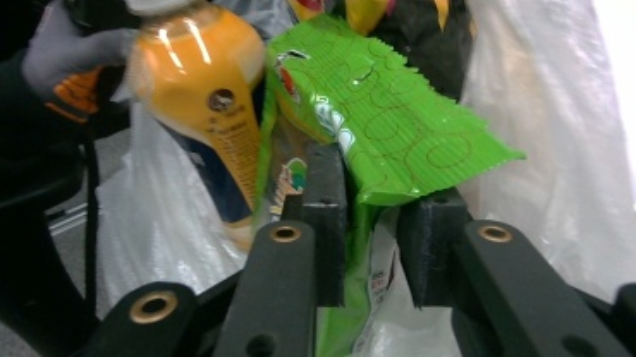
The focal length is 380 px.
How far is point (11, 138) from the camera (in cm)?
27.6
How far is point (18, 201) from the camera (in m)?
0.293
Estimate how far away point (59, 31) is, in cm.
24.5
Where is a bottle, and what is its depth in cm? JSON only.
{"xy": [196, 59], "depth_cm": 14.4}
